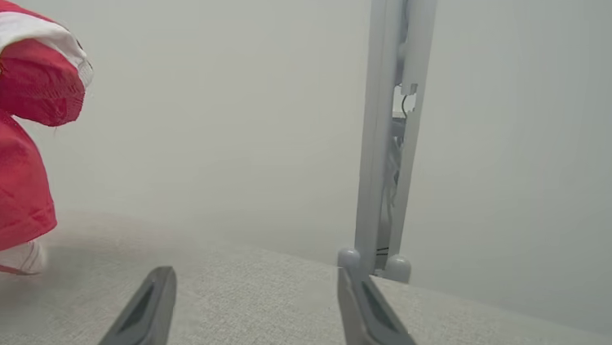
Query: Checking: how far is the surface at (426,256) from my camera right now?
Result: 24.5 inches.
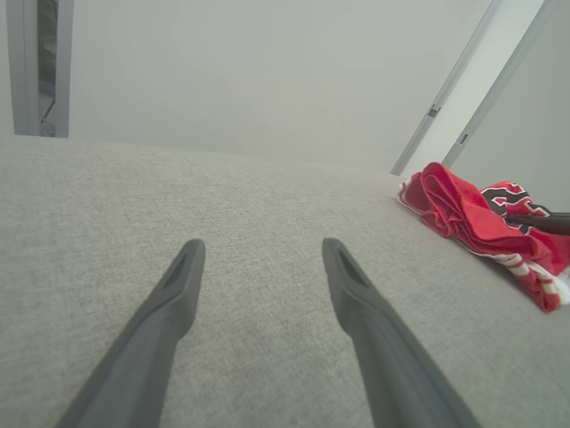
Query: Checking: how far is the surface at (28,81) from my camera right now?
Result: 14.8 inches.
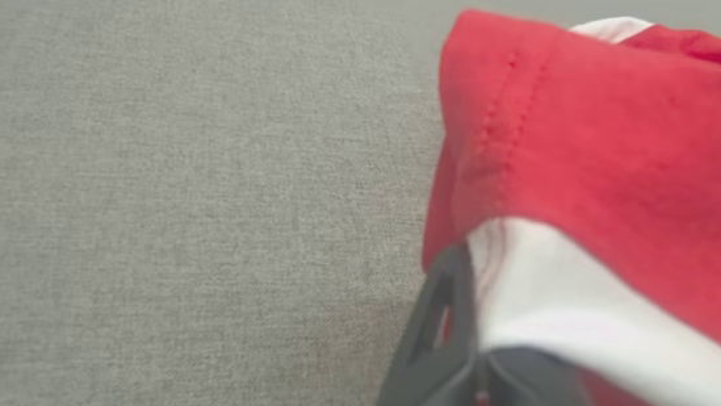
Query: Checking: how far is the surface at (0,38) from my camera right now?
Result: 9.8 inches.
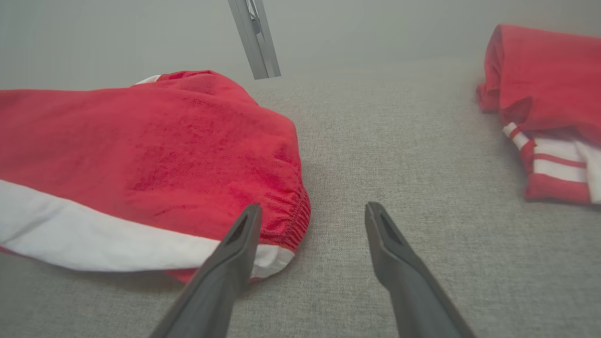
Query: Checking: how far is the surface at (189,200) from my camera right now?
Result: 5.0 inches.
